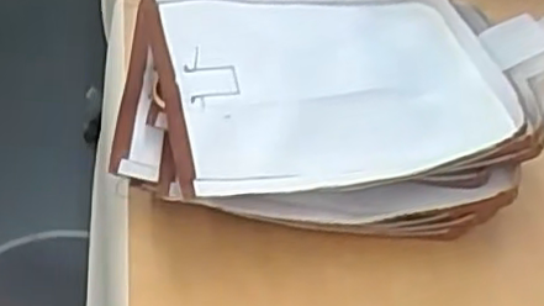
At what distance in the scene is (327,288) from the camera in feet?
1.343

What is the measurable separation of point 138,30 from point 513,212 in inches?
8.61

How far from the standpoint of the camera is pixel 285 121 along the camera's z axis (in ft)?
1.311

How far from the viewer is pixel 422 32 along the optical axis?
0.460m

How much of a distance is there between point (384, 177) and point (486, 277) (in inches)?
2.85

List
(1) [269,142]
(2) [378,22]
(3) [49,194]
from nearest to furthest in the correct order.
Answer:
(1) [269,142], (2) [378,22], (3) [49,194]

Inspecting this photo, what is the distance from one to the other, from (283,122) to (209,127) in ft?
0.117

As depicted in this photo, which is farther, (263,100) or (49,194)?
(49,194)

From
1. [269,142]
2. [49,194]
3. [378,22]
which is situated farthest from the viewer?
[49,194]

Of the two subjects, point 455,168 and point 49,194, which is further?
point 49,194

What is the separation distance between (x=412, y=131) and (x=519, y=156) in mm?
53

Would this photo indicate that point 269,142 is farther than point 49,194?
No

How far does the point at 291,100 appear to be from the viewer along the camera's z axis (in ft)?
1.325

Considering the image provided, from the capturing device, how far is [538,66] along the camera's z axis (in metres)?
0.438

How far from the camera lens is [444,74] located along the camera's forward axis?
0.444 metres

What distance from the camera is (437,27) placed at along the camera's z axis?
46.4 cm

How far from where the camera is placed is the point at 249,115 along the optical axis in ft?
1.312

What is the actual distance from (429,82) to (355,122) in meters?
0.056

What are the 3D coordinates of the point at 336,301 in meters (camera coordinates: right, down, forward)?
(0.030, 0.071, 0.402)

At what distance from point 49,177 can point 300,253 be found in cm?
168.2

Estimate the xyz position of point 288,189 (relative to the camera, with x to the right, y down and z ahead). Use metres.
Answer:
(0.007, 0.017, 0.387)

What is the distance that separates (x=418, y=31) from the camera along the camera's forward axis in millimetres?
461

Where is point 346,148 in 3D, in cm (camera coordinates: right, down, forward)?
(3.5, -0.2, 40.1)
